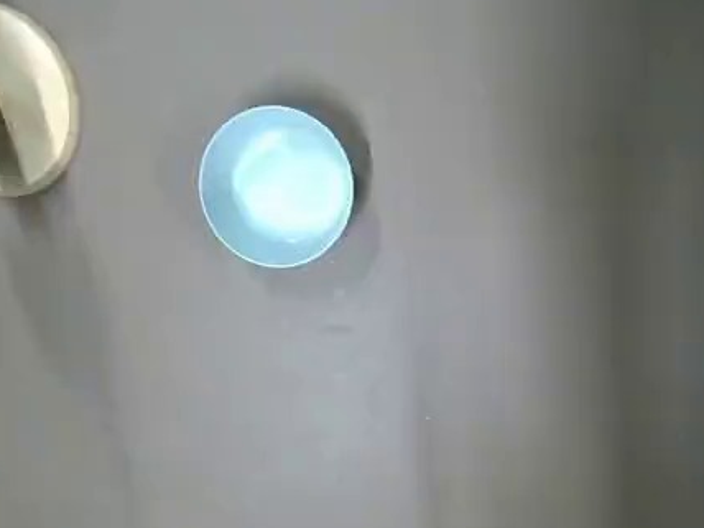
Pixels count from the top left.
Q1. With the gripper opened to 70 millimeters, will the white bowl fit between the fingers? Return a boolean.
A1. false

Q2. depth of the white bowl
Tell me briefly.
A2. Roughly 519 millimeters from the viewpoint.

